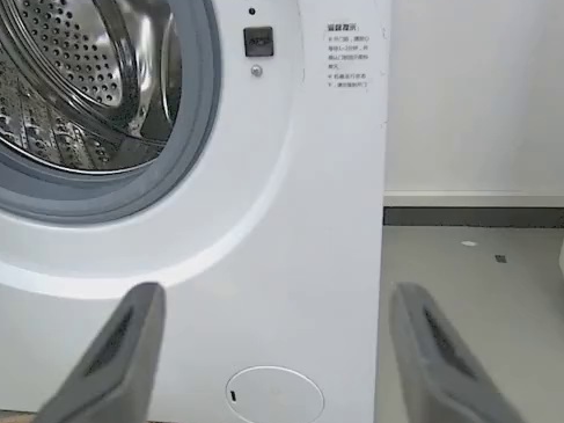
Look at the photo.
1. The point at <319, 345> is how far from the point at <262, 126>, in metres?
0.239 m
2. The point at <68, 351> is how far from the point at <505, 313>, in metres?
0.634 m
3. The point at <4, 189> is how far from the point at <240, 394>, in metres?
0.337 m
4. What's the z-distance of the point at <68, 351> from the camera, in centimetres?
63.1 cm
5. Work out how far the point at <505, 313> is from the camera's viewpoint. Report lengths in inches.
34.4 in
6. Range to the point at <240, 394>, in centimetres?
64.5 cm
